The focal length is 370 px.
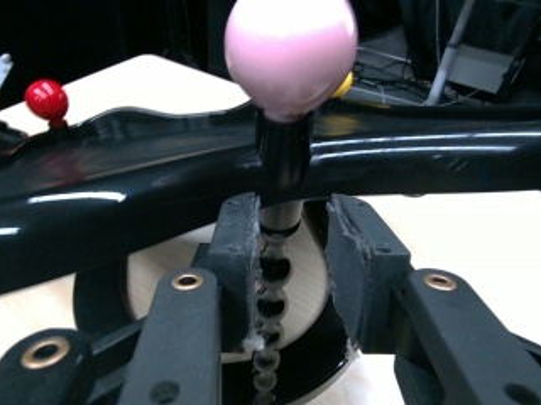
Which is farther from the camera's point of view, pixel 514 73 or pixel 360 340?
pixel 514 73

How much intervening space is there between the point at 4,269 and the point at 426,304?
0.419ft

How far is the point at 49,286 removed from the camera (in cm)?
32.0

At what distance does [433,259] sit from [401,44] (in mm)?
2012

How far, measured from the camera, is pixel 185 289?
6.9 cm

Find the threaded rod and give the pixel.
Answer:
(273, 279)

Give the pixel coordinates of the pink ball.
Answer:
(289, 56)

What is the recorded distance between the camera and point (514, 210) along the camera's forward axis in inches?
16.76

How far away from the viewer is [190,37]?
1.559m

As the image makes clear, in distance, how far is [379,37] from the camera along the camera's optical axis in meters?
2.089

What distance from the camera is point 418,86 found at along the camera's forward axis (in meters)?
2.019

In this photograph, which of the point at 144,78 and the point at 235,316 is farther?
the point at 144,78

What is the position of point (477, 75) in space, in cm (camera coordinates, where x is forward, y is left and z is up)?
(148.9, -83.1, 51.4)

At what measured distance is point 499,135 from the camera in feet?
0.455

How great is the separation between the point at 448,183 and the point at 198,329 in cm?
11.2

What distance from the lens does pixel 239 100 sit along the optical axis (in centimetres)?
58.1

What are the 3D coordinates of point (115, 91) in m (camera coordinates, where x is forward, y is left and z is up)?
(0.584, 0.249, 0.178)

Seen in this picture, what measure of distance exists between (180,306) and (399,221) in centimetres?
37.1
